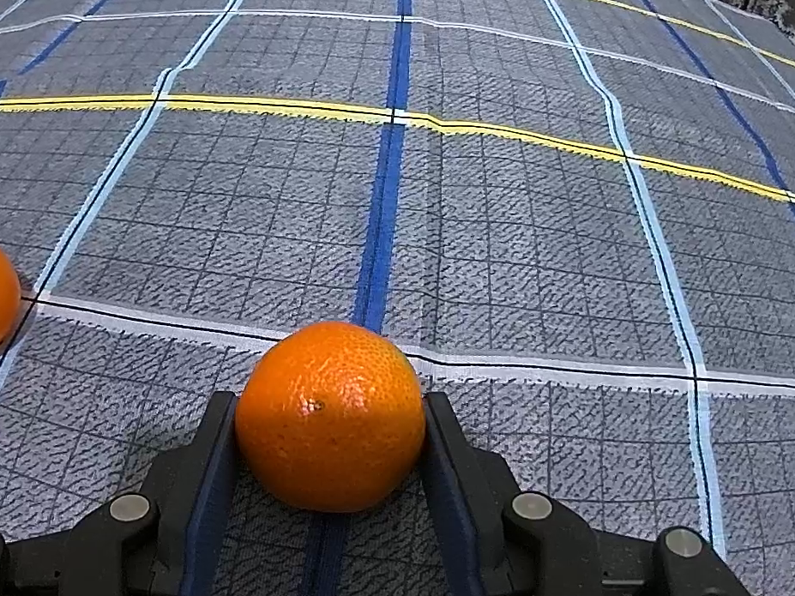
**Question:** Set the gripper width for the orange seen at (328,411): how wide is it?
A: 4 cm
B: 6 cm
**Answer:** A: 4 cm

